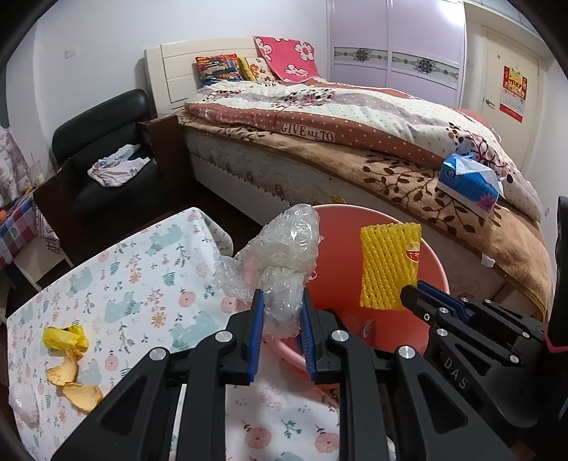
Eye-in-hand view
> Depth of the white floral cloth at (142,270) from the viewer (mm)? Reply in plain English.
The white floral cloth at (142,270) has a depth from the camera of 260 millimeters.
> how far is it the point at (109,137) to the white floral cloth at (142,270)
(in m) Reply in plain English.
Going straight from the point at (109,137) to the white floral cloth at (142,270) covers 1.420 meters.
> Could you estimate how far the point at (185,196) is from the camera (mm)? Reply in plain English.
The point at (185,196) appears at a camera distance of 1203 millimeters.
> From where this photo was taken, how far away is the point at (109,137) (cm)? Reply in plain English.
The point at (109,137) is at a depth of 99.8 centimeters.
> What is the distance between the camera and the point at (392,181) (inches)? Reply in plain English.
The distance between the lens and the point at (392,181) is 16.0 inches.
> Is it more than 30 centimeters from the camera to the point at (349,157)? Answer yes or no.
Yes.
